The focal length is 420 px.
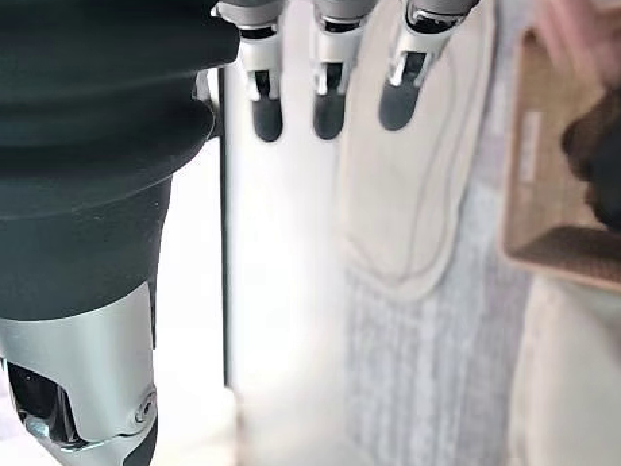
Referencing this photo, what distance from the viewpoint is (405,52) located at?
159 mm

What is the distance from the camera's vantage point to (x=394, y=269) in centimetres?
104.9

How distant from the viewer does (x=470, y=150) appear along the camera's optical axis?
83.9 cm

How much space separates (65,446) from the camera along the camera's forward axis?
0.072m

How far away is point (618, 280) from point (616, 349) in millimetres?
74

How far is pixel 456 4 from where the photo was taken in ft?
0.411

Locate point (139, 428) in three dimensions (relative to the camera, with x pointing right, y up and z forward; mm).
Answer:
(-32, -37, 77)

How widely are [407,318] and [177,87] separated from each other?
1.029m

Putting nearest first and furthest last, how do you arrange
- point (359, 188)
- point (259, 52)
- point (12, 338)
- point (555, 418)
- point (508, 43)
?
point (12, 338) → point (259, 52) → point (555, 418) → point (508, 43) → point (359, 188)

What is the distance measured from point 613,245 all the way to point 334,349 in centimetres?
92.1

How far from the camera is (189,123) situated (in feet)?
0.206

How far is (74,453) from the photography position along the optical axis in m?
0.073

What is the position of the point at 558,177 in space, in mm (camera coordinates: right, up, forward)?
(295, 66, 544)

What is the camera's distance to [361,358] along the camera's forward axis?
1209 millimetres

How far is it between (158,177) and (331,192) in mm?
1199

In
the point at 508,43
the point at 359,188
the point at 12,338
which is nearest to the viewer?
the point at 12,338

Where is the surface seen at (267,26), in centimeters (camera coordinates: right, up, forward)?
(-1.2, 5.6, 11.5)

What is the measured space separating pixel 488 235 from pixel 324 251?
0.564m

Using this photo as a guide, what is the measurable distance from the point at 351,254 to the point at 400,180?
27.8cm

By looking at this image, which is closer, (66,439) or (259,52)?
(66,439)

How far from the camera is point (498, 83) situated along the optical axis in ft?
2.557

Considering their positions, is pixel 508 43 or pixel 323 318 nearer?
pixel 508 43

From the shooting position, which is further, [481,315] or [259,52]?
[481,315]
